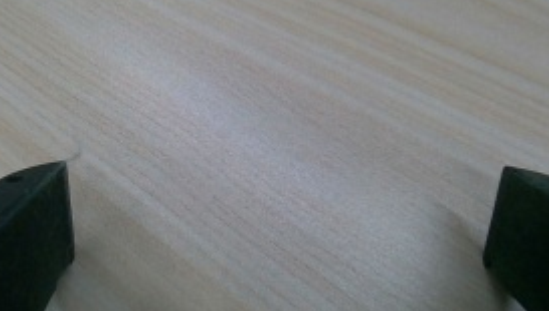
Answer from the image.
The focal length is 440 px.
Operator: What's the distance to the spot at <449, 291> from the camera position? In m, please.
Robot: 0.099 m.
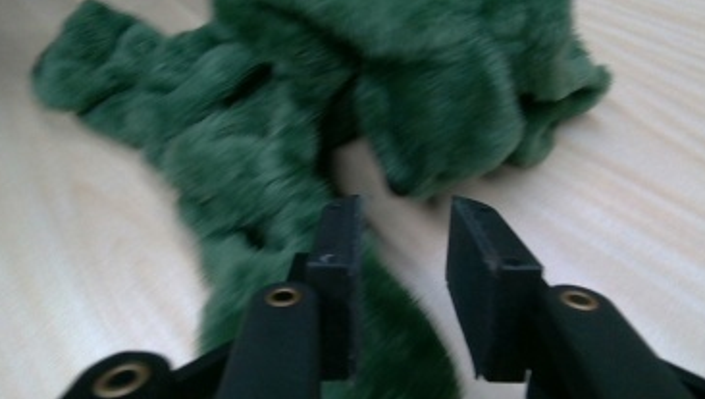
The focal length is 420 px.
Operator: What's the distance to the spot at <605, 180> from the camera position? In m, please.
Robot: 0.158 m.
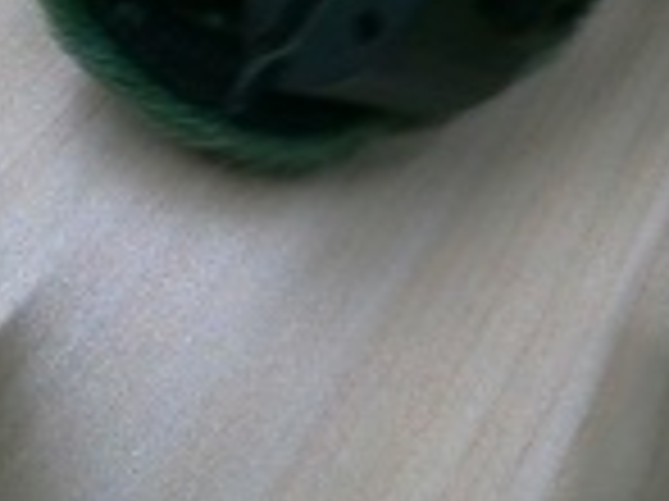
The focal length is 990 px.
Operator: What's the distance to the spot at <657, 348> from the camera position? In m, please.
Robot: 0.110 m.
